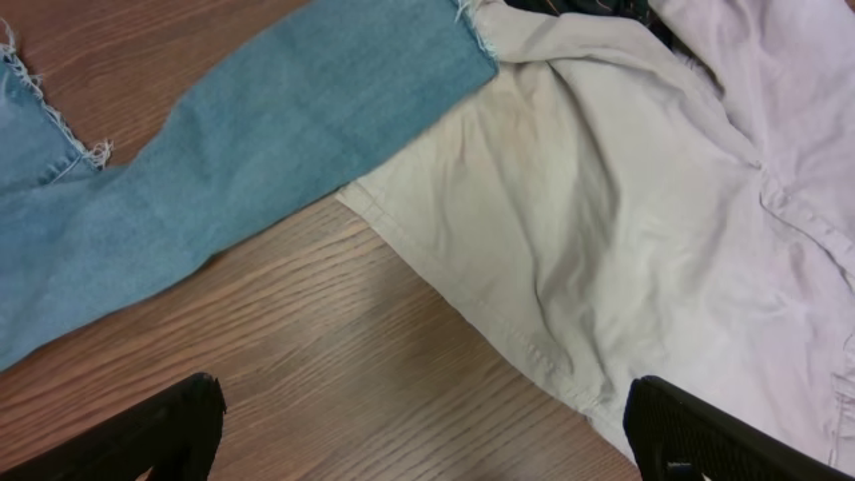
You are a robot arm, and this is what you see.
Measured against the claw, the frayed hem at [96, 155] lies left.
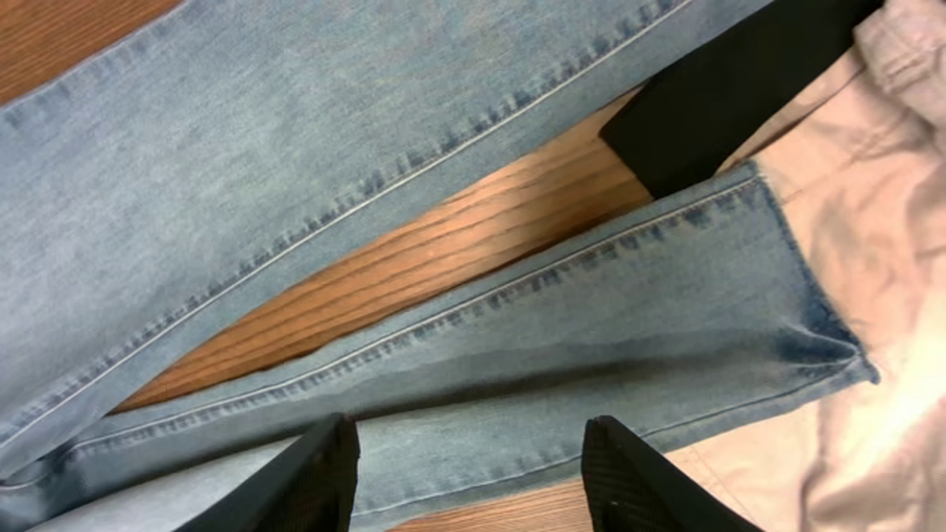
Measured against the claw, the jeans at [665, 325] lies right.
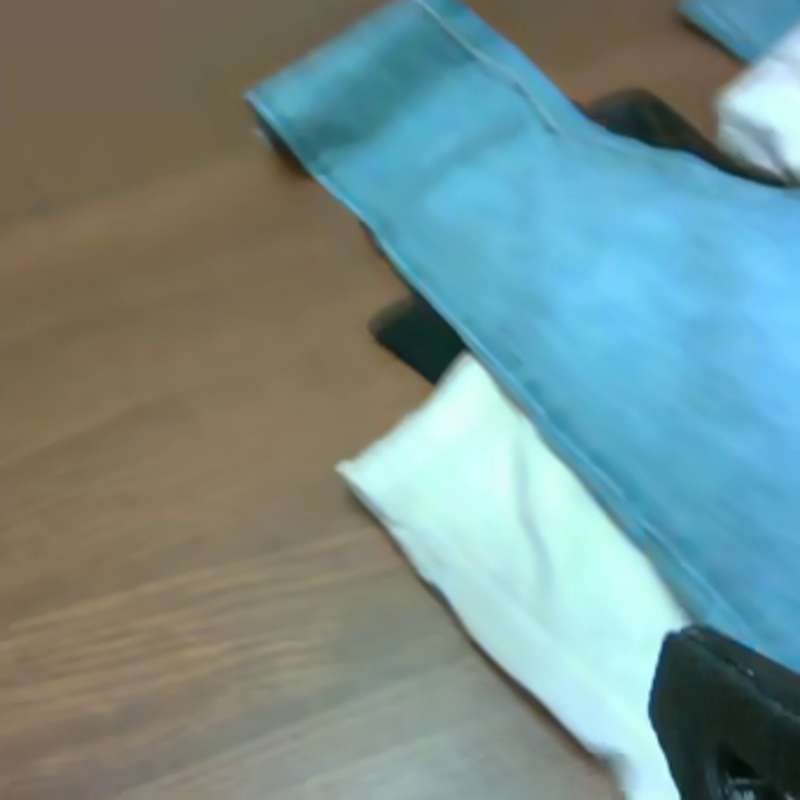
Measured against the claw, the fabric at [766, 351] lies right.
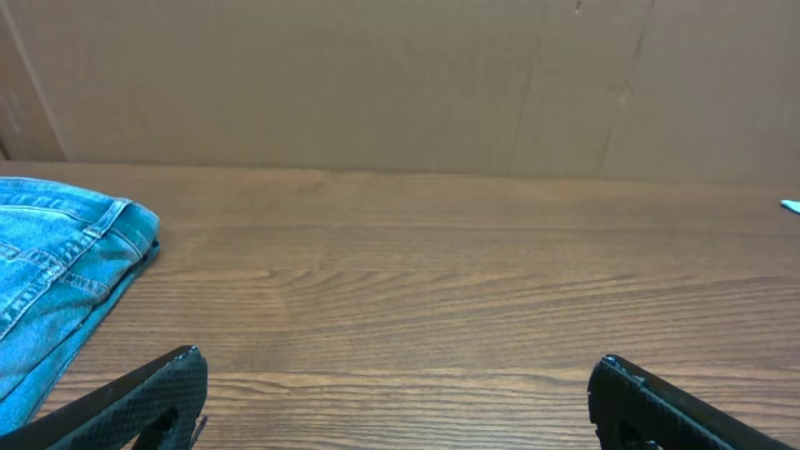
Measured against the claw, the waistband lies left.
